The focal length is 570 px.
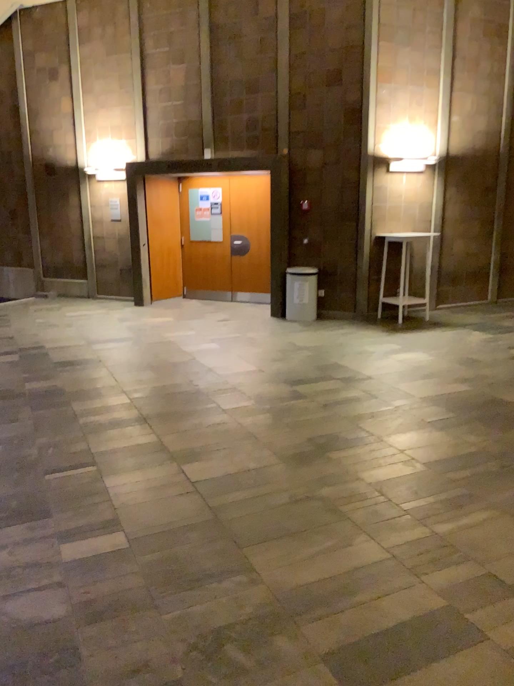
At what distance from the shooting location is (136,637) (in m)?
2.08

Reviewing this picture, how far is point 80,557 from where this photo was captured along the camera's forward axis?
2.57 meters

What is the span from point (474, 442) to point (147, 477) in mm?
2141

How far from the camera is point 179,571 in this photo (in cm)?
247

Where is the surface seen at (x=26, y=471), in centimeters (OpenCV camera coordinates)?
(-138, 82, 342)

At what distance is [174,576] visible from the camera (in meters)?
2.43

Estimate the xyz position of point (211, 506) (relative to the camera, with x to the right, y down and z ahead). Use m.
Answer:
(-0.23, 0.90, 3.01)

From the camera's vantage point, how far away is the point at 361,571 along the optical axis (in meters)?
2.45

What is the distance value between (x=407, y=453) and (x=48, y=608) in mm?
2289

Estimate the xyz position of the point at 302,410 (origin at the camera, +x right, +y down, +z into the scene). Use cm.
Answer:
(36, 58, 442)

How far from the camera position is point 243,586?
2357mm

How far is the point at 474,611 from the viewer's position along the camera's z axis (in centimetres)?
220

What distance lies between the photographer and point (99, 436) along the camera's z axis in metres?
3.93

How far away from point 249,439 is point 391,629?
6.24 feet

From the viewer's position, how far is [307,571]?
8.06 feet

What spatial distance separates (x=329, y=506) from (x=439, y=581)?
74 cm

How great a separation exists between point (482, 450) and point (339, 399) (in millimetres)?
1256
